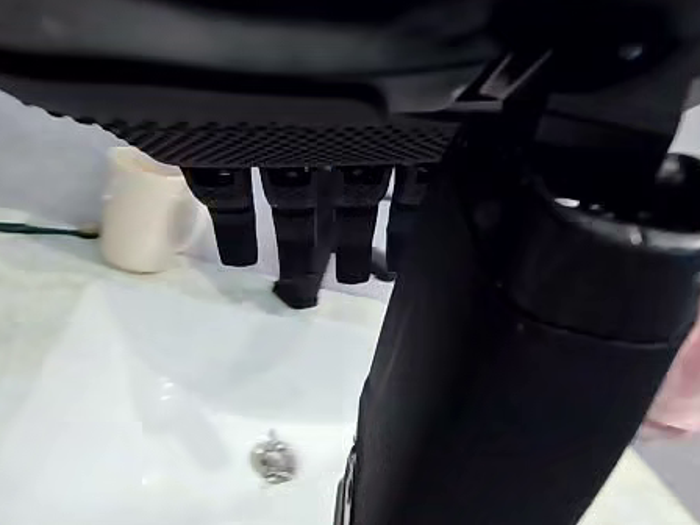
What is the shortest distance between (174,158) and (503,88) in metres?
0.054

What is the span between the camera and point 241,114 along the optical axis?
6.4cm

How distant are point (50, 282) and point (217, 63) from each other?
479mm

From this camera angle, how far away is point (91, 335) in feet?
1.362

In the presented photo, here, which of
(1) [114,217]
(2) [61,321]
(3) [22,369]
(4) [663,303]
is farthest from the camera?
(1) [114,217]

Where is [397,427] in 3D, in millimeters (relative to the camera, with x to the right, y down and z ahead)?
(6, 21, 57)

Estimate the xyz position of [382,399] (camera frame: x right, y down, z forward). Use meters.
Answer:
(0.004, 0.018, 0.062)

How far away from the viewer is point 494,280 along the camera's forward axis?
0.152 feet

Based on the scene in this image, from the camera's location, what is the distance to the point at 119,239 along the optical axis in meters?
0.504

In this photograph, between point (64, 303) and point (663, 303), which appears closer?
point (663, 303)

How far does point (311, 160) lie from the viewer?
0.083 meters

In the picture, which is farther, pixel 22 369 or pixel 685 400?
pixel 685 400

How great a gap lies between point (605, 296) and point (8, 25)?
0.062 meters

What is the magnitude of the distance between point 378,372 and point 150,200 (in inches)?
18.44

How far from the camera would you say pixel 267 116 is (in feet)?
0.211

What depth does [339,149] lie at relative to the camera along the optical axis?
0.252 feet

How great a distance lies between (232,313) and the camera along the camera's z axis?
51.6 cm

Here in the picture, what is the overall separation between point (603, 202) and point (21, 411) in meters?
0.369

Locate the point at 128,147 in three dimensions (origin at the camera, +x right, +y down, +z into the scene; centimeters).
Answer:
(-23.3, -11.9, 52.7)

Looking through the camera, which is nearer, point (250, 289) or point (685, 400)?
point (250, 289)

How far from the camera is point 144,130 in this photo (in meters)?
0.069

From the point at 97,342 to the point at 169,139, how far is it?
40.7cm

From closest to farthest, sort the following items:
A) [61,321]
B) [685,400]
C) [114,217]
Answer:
1. [61,321]
2. [114,217]
3. [685,400]
